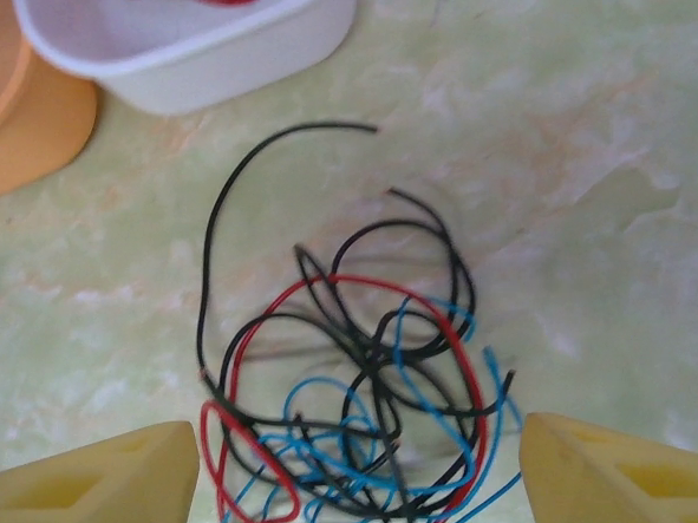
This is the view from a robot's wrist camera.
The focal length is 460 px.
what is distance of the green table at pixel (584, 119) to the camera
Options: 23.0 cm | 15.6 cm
23.0 cm
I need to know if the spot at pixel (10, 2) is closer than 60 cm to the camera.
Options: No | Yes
Yes
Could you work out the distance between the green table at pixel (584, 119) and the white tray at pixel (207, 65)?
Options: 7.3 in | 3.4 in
7.3 in
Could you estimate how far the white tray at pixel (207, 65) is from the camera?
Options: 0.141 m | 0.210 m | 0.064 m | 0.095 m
0.210 m
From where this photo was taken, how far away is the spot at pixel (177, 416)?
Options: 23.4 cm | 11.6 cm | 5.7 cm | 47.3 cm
23.4 cm
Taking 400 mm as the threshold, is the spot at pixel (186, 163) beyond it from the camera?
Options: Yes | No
No
